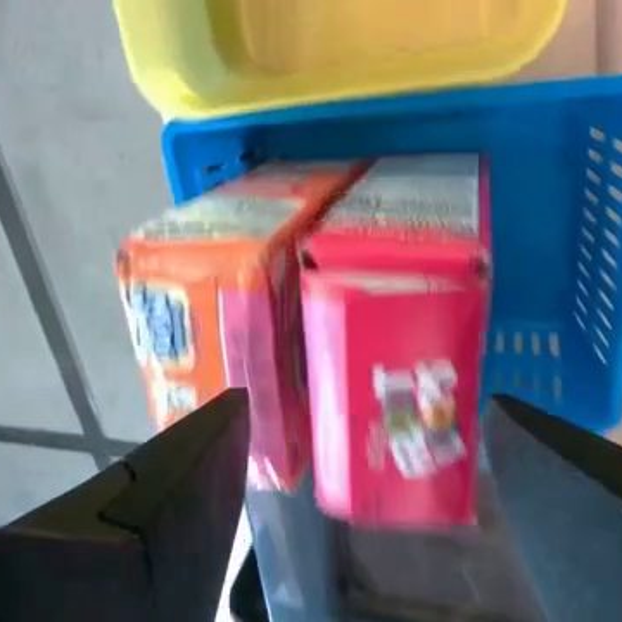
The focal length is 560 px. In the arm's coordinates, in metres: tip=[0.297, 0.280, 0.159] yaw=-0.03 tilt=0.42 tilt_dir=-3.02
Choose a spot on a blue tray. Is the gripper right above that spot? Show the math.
Blue tray: pixel (590, 206)
Spot straight below the gripper: (387, 386)
Error right in the image ≈ 0.036 m
Error up in the image ≈ 0.019 m
Image right, in the arm's axes = (cos(yaw), sin(yaw)) = (cos(-0.03), sin(-0.03)) = (1.000, -0.030)
Image up, in the arm's axes = (-sin(yaw), cos(yaw)) = (0.030, 1.000)
Move = error right × image right + error up × image up = 0.036 × (1.000, -0.030) + 0.019 × (0.030, 1.000) = (0.037, 0.018) m
Target = tip + move = (0.297, 0.280) + (0.037, 0.018) = (0.334, 0.298) m
Length of the move = √(0.037² + 0.018²) = 0.041 m
Lined up (within 0.02 m)? 0.041 ≥ 0.02, so no
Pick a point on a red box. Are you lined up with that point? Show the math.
Red box: pixel (398, 374)
Spot straight below the gripper: (387, 386)
Error right in the image ≈ 0.002 m
Error up in the image ≈ 0.003 m
Image right, in the arm's axes = (cos(yaw), sin(yaw)) = (cos(-0.03), sin(-0.03)) = (1.000, -0.030)
Image up, in the arm's axes = (-sin(yaw), cos(yaw)) = (0.030, 1.000)
Move = error right × image right + error up × image up = 0.002 × (1.000, -0.030) + 0.003 × (0.030, 1.000) = (0.002, 0.003) m
Target = tip + move = (0.297, 0.280) + (0.002, 0.003) = (0.299, 0.283) m
Length of the move = √(0.002² + 0.003²) = 0.004 m
Lined up (within 0.02 m)? 0.004 < 0.02, so yes
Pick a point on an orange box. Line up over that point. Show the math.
Orange box: pixel (192, 346)
Spot straight below the gripper: (387, 386)
Error right in the image ≈ -0.048 m
Error up in the image ≈ 0.002 m
Image right, in the arm's axes = (cos(yaw), sin(yaw)) = (cos(-0.03), sin(-0.03)) = (1.000, -0.030)
Image up, in the arm's axes = (-sin(yaw), cos(yaw)) = (0.030, 1.000)
Move = error right × image right + error up × image up = -0.048 × (1.000, -0.030) + 0.002 × (0.030, 1.000) = (-0.048, 0.003) m
Target = tip + move = (0.297, 0.280) + (-0.048, 0.003) = (0.249, 0.283) m
Length of the move = √((-0.048)² + 0.003²) = 0.048 m
Lined up to begin with (within 0.02 m)? 0.048 ≥ 0.02, so no
